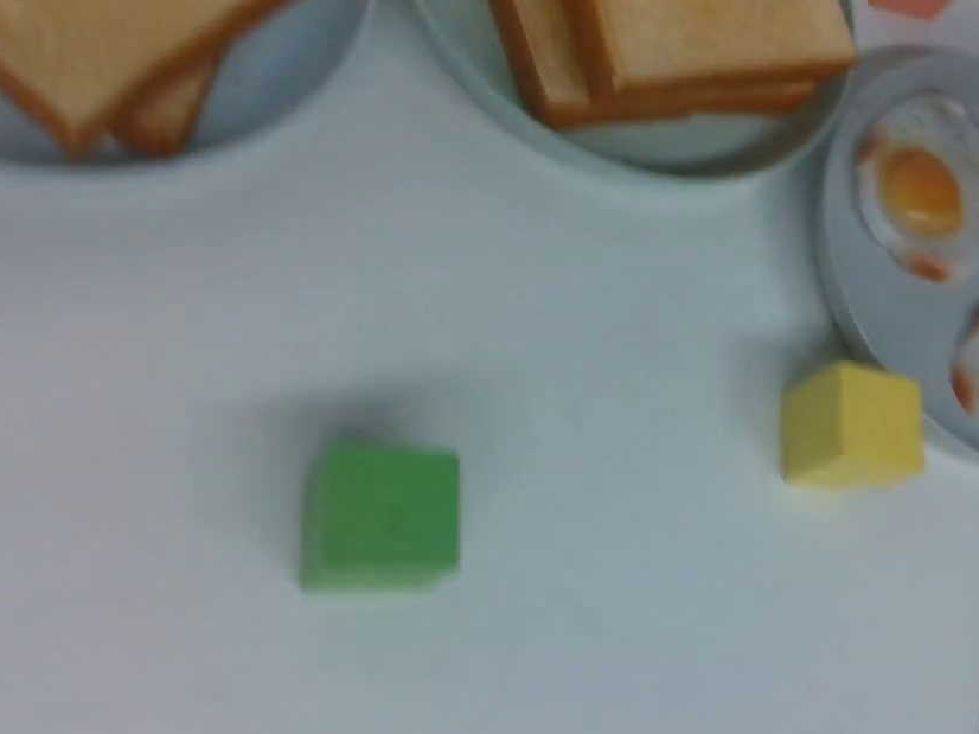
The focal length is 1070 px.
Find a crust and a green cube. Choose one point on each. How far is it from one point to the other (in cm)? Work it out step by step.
Crust: pixel (78, 138), depth ≈ 26.8 cm
Green cube: pixel (384, 490), depth ≈ 27.5 cm
Gap across the image ≈ 11.5 cm
Depth gap = 27.5 - 26.8 = 0.7 cm
Straight-line distance = sqrt(gap across the image^2 + depth gap^2) = sqrt(11.5^2 + 0.7^2) = 11.5 cm
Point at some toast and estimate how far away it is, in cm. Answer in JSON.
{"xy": [653, 43], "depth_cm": 34.8}
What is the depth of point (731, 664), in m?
0.346
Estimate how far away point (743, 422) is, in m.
0.375
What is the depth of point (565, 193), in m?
0.368
